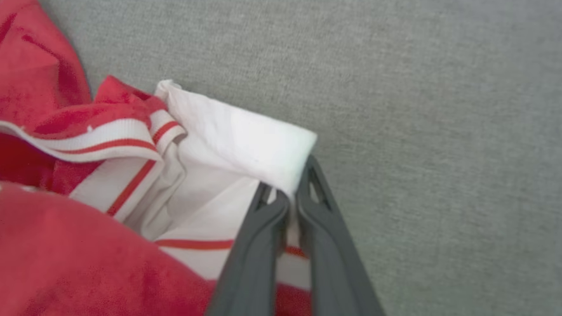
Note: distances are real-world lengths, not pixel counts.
[request] what is distance between the spot at column 273, row 72 and the spot at column 414, row 295
[reply] My estimate is 13.1 centimeters.
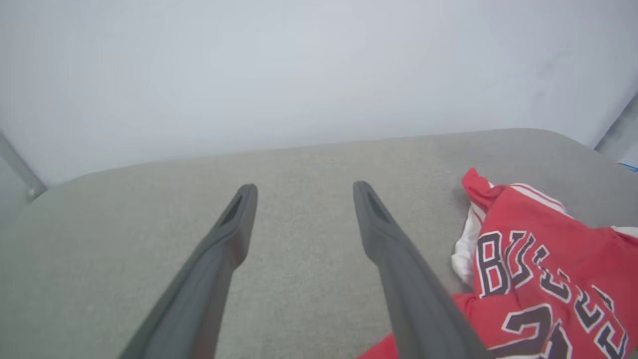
[request] what is distance between the spot at column 369, row 231 and the spot at column 511, row 65
[reply] My estimate is 81.3 centimeters.
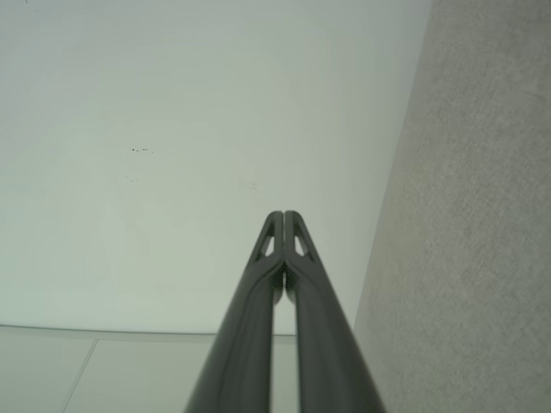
[request] what is distance between the spot at column 142, row 85 and the spot at column 522, row 176
[reply] My estimate is 60.6 centimeters.
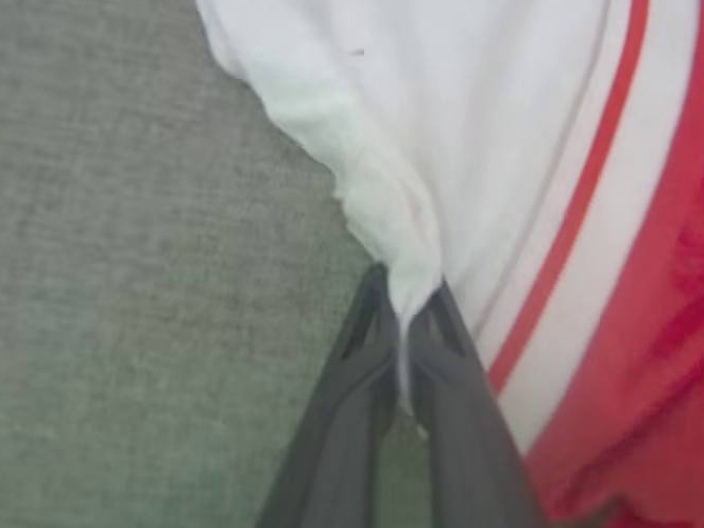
[request] what is distance between the spot at column 84, row 18 and the spot at column 216, row 182
[reply] My estimate is 5.7 centimeters.
